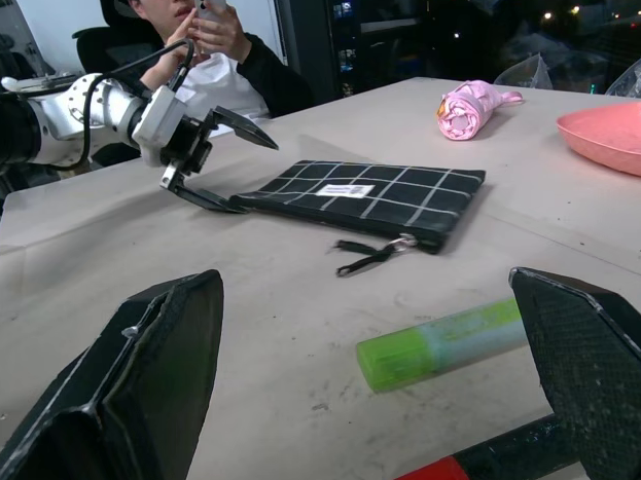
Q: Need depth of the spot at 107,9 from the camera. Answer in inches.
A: around 36.5 inches
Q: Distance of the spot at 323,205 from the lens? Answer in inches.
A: around 14.2 inches
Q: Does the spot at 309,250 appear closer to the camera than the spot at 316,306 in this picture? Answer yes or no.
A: no
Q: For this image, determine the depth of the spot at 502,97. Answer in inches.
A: around 22.0 inches
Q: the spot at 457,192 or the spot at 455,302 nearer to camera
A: the spot at 455,302
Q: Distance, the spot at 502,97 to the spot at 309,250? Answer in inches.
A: around 15.9 inches
